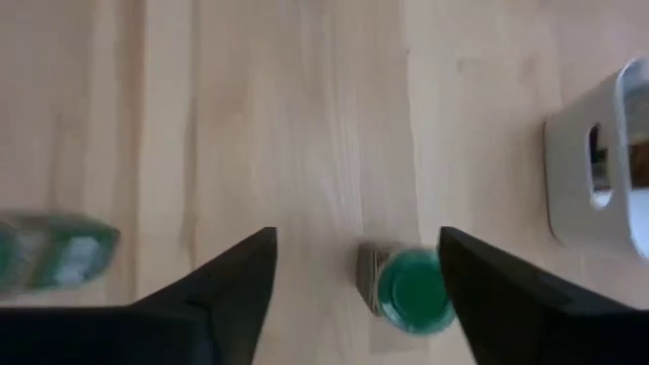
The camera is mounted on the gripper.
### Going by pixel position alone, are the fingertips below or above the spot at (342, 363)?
above

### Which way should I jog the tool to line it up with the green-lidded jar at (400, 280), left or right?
right

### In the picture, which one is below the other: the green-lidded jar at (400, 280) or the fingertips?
the green-lidded jar at (400, 280)

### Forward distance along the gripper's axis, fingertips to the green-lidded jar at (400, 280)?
about 4.5 centimeters

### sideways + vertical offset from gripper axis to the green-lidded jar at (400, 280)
right by 2.7 centimeters, then down by 5.1 centimeters

